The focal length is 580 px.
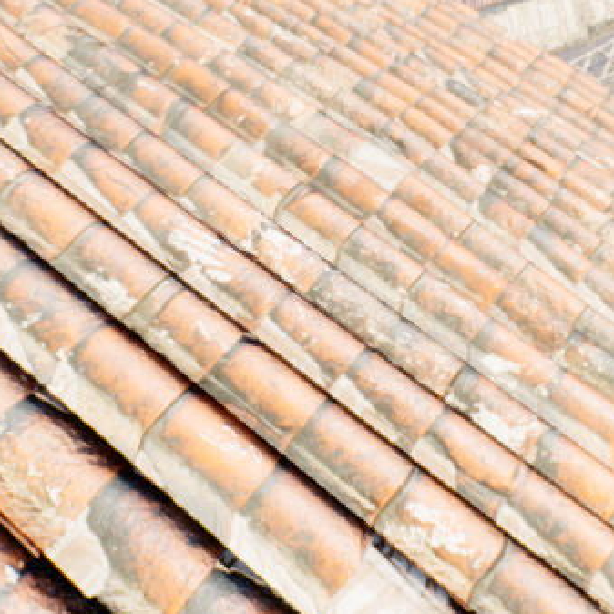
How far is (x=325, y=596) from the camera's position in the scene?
1.09 meters

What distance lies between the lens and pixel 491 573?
118cm

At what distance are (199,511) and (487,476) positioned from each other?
0.61 m

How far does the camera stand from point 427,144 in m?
2.09

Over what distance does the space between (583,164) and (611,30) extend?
100ft

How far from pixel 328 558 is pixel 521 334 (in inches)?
35.5

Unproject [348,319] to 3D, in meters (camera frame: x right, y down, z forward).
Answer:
(0.11, 0.02, 1.52)

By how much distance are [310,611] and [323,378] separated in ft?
1.50

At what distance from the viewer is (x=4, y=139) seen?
151 cm

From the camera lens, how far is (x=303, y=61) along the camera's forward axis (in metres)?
2.29

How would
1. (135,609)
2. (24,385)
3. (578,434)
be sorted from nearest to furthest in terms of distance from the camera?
(135,609), (24,385), (578,434)

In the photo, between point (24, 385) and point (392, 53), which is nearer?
point (24, 385)

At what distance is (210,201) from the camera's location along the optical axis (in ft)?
5.22

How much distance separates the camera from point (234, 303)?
55.7 inches

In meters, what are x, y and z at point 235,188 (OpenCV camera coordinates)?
(-0.21, -0.36, 1.70)

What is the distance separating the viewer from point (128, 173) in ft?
4.90

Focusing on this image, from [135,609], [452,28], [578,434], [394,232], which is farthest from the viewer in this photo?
[452,28]

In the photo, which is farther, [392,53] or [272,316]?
[392,53]

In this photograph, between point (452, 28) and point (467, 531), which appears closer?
point (467, 531)

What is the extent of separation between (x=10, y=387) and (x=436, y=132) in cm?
173

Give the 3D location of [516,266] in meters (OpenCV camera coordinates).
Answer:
(0.68, -0.14, 1.86)

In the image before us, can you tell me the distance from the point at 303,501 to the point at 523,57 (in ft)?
9.73

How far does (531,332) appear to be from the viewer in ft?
5.54
